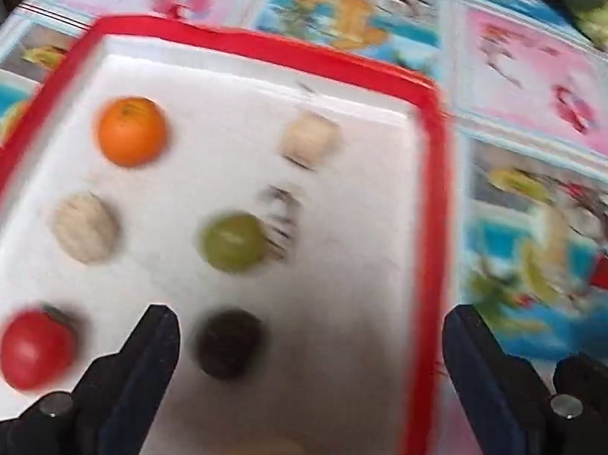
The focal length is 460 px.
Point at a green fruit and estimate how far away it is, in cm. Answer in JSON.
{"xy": [234, 244], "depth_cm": 17.5}
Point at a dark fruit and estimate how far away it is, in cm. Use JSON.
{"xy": [230, 342], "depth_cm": 15.3}
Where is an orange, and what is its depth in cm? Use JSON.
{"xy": [130, 126], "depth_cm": 19.2}
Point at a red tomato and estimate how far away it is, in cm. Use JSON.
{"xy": [35, 349], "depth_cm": 13.5}
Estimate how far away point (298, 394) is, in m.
0.165
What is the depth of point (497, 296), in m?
0.202
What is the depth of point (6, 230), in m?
0.181
